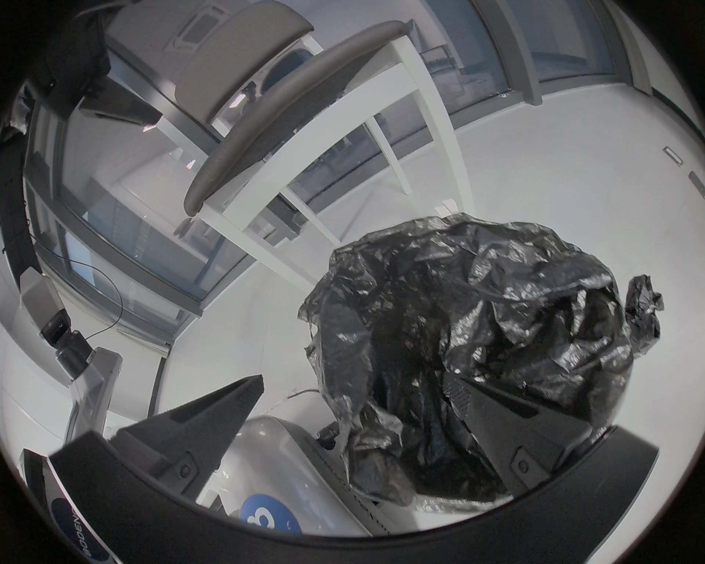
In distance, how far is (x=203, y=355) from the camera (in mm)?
1096

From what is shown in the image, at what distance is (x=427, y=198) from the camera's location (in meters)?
0.577

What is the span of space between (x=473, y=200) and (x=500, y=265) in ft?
1.559

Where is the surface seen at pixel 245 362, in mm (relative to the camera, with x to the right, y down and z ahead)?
(-456, 345, 724)

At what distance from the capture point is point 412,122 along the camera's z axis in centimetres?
73.2

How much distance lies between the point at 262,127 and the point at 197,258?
5.059 feet

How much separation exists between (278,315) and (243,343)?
0.274 metres

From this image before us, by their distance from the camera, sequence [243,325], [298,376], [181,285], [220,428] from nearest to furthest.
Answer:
[220,428], [298,376], [243,325], [181,285]

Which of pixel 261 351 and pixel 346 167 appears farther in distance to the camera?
pixel 346 167

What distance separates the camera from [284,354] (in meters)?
0.604

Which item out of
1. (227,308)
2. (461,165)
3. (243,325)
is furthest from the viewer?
(227,308)

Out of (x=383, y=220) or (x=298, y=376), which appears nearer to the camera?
(x=298, y=376)

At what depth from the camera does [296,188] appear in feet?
3.182

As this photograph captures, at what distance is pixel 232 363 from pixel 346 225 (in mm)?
839

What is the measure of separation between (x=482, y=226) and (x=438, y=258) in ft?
0.141

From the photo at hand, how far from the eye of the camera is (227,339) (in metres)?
0.941

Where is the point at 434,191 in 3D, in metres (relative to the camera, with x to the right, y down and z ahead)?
(0.279, -0.304, 0.576)

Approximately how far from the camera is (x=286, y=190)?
1.791 ft

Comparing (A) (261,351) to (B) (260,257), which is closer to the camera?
(B) (260,257)

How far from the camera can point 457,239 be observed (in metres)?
0.123

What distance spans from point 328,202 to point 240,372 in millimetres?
928

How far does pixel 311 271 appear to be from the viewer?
75.6cm

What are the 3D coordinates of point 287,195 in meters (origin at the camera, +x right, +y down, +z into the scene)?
(-0.202, -0.274, 0.554)
